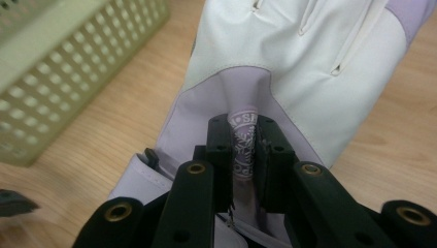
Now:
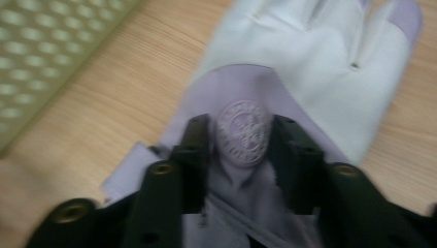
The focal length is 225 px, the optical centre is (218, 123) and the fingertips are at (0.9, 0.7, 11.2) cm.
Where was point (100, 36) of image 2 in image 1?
[113, 68]
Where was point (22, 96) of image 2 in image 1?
[51, 116]
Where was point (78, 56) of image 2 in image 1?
[95, 83]
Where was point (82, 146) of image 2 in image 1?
[100, 154]
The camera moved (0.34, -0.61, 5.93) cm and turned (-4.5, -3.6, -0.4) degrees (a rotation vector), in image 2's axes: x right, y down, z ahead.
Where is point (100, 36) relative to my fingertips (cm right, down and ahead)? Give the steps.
In image 1: (113, 68)
Lens distortion: small
Corrected for the turn = (113, 68) rotated by (4.5, 3.6, 0.4) degrees = (128, 50)
Parallax in x = 128 − 100 = 28 px
Pixels from centre = 128 − 218 = -90 px
Depth = (focal length × move right − pixels from centre × move ahead) / parallax = (225 × 0.34 − (-90) × 5.93) / 28 = (76.5 − (-533.7)) / 28 = 610.2 / 28 = 21.8 cm
Right of the camera = (x − centre x) × depth / focal length = (100 − 218) × 21.8 / 225 = -11.4 cm
Down from the camera = (y − centre y) × depth / focal length = (36 − 123) × 21.8 / 225 = -8.4 cm
Offset = (right, down, depth) − fingertips = (-11.4, -8.4, 21.8) − (0.9, 0.7, 11.2) = (-12.3, -9.1, 10.6) cm
Is that point where the fingertips would close? no
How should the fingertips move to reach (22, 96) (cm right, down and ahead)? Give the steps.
In image 1: (51, 116)
Lens distortion: small
Corrected for the turn = (51, 116) rotated by (4.5, 3.6, 0.4) degrees = (71, 98)
Parallax in x = 71 − 22 = 49 px
Pixels from centre = 71 − 218 = -147 px
Depth = (focal length × move right − pixels from centre × move ahead) / parallax = (225 × 0.34 − (-147) × 5.93) / 49 = (76.5 − (-871.71)) / 49 = 948.21 / 49 = 19.4 cm
Right of the camera ≈ -17.1 cm
Down from the camera ≈ -2.3 cm
Offset = (right, down, depth) − fingertips = (-17.1, -2.3, 19.4) − (0.9, 0.7, 11.2) = (-18.0, -3.0, 8.2) cm
Is that point where the fingertips would close? no
